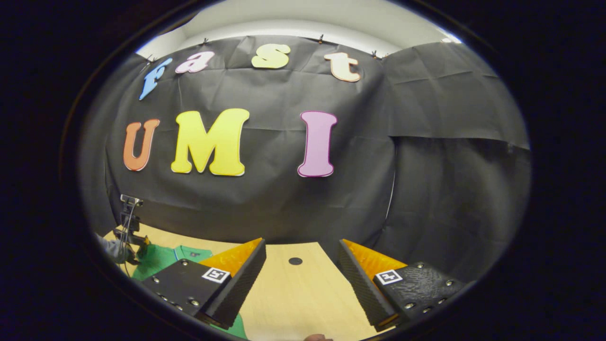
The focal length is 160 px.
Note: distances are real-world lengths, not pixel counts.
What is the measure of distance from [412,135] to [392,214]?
18.60 inches

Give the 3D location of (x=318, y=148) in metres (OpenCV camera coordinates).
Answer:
(0.059, -0.120, 0.616)

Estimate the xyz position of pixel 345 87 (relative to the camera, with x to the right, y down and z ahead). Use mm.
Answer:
(215, -509, 652)

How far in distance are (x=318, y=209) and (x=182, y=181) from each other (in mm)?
609

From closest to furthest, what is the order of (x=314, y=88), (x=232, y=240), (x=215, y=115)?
(x=215, y=115) < (x=232, y=240) < (x=314, y=88)

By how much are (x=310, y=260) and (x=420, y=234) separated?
536 mm

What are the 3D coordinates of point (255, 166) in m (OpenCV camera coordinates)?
(-0.190, -0.036, 0.571)

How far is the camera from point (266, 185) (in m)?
0.583

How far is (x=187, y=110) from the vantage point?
475mm

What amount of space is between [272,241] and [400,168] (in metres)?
0.752

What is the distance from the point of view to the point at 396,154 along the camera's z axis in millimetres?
708

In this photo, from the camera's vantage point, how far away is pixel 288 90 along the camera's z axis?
612mm

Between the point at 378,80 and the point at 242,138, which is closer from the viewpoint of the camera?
the point at 242,138

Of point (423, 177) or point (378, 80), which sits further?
point (378, 80)

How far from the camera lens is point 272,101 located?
23.26 inches

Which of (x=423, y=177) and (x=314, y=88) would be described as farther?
(x=314, y=88)

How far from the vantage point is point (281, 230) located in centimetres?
62.5

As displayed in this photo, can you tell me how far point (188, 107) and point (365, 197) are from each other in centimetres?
97.4

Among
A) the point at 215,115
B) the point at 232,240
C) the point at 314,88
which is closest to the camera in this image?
the point at 215,115

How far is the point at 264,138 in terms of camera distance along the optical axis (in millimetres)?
577

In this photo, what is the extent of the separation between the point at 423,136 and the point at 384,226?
572 mm

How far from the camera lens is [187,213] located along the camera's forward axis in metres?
0.499

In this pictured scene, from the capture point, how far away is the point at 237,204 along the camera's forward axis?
559 mm
